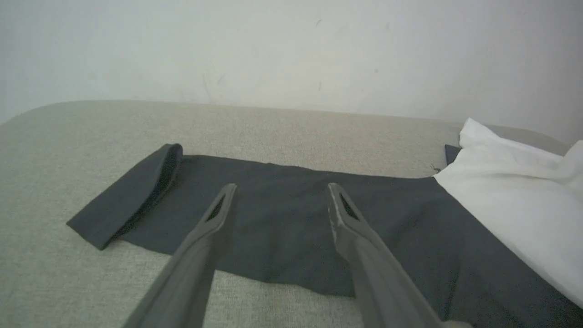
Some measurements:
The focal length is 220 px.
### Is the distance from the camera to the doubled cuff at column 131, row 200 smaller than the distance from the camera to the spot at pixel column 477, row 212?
yes

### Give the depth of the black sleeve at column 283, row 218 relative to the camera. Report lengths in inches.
7.8 inches or so.

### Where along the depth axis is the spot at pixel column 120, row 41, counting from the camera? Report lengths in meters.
Roughly 0.448 meters from the viewpoint.

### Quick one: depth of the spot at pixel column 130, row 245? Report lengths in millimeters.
Roughly 170 millimeters from the viewpoint.

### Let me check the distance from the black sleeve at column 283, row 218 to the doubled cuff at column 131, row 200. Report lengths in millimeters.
They're about 128 millimeters apart.

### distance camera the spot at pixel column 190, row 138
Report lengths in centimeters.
Estimated at 28.6 centimeters.

